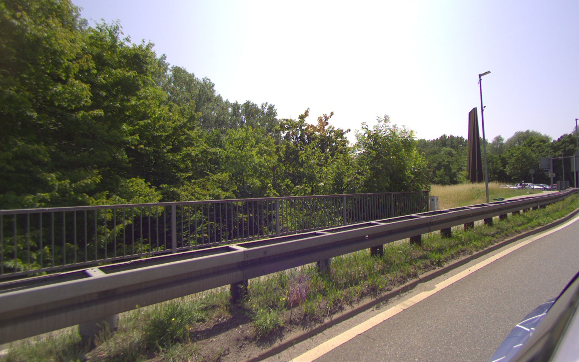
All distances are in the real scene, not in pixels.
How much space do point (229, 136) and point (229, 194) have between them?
152 inches

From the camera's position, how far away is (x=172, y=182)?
441 inches

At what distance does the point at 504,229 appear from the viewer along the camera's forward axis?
24.2ft

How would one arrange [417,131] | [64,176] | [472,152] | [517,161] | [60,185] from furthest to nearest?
[517,161] > [472,152] > [417,131] > [64,176] > [60,185]

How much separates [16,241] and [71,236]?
8.52 feet

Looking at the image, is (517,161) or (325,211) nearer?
(325,211)

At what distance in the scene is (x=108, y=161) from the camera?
8353 millimetres

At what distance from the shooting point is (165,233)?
10.5m

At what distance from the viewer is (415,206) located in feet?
36.5

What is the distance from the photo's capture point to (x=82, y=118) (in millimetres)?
6703

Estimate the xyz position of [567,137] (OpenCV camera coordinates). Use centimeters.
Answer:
(6750, -926, 7183)

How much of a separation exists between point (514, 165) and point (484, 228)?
90.2m

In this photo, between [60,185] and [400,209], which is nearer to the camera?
[60,185]

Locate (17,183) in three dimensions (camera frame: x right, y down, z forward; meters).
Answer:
(-5.20, 0.12, 5.82)

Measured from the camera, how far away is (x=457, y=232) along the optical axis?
23.3 ft

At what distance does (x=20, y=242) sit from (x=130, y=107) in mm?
4541

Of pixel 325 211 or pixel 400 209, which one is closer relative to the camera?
pixel 325 211

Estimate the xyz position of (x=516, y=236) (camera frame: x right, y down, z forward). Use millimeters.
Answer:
(5581, 1364, 7227)

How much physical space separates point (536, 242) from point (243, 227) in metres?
11.0

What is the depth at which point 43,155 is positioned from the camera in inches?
264

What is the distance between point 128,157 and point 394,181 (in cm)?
967

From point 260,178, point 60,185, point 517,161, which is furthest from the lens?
point 517,161

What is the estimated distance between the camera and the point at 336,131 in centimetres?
1493
